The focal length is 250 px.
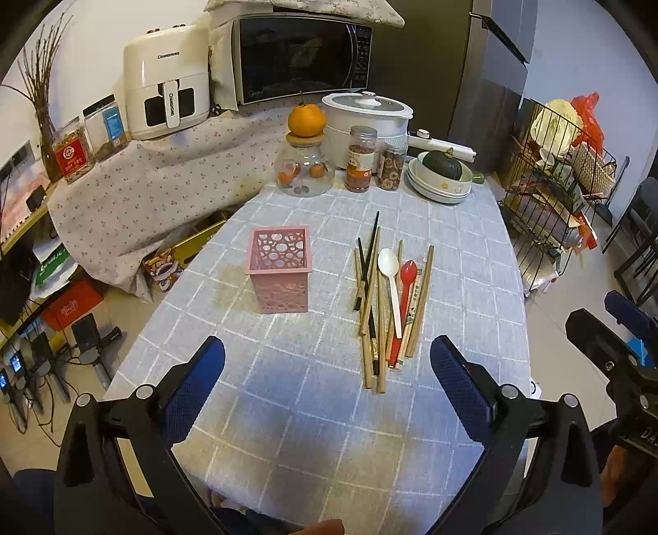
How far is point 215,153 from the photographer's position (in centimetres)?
58.4

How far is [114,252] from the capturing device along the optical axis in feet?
1.659

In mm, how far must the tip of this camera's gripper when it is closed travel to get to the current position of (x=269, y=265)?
197

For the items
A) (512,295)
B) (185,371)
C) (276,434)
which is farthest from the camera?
(512,295)

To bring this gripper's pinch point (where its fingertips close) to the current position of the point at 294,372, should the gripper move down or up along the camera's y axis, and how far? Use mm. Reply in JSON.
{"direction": "down", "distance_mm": 95}

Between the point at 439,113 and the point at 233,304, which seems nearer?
the point at 233,304

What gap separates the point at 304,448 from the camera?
237 millimetres

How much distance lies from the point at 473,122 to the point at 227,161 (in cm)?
81.5

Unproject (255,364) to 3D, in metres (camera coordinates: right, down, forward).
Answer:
(-0.095, 0.123, 0.302)

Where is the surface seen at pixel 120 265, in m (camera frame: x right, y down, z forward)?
(-0.573, -0.010, 0.521)

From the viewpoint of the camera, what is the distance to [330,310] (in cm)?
36.2

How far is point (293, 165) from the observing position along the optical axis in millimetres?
499

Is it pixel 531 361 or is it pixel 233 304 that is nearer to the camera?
pixel 233 304

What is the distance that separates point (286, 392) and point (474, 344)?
0.281m

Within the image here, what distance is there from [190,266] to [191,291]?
0.184 feet

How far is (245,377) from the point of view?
288mm

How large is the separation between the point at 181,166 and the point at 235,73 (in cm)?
27.4

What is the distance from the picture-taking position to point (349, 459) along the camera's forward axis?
0.230m

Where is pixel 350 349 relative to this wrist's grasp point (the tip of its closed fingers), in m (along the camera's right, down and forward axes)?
(0.029, 0.072, 0.194)

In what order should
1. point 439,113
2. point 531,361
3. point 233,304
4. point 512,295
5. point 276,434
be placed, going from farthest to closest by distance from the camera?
point 439,113 → point 531,361 → point 512,295 → point 233,304 → point 276,434

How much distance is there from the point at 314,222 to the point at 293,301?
7.94 inches

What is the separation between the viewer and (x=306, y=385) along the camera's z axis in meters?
0.289

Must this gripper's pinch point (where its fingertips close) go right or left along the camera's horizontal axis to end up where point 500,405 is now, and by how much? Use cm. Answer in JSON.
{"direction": "right", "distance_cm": 5.6}

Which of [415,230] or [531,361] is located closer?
[415,230]

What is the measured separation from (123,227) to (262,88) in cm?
50.8

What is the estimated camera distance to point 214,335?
0.323m

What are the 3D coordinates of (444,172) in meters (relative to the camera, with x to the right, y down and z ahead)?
(0.263, -0.219, 0.502)
